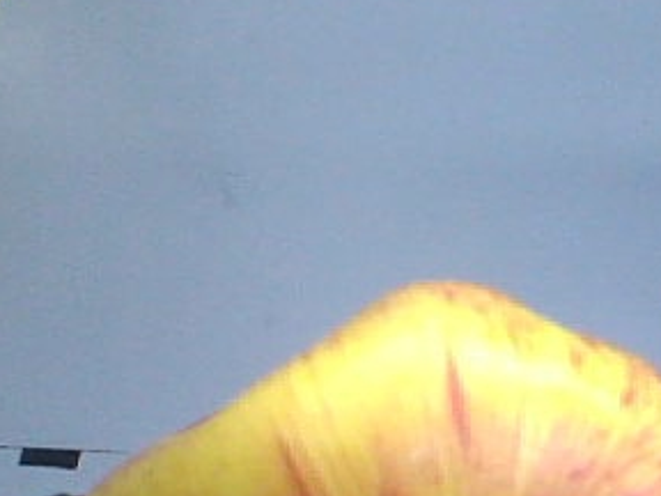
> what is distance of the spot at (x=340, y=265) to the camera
That's 137.0 centimetres.
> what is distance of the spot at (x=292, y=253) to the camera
That's 138.5 centimetres.
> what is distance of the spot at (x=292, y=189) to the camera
That's 144.6 centimetres.
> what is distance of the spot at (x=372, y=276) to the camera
That's 135.7 centimetres.
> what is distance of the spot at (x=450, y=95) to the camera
That's 152.4 centimetres.
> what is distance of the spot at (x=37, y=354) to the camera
That's 132.7 centimetres.
